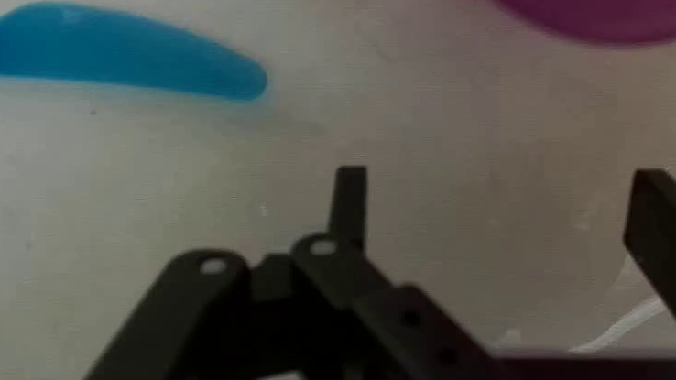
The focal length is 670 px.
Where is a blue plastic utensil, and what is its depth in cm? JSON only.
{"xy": [57, 39], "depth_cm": 19.1}
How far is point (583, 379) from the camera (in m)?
0.091
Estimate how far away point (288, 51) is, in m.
0.198
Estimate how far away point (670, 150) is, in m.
0.202
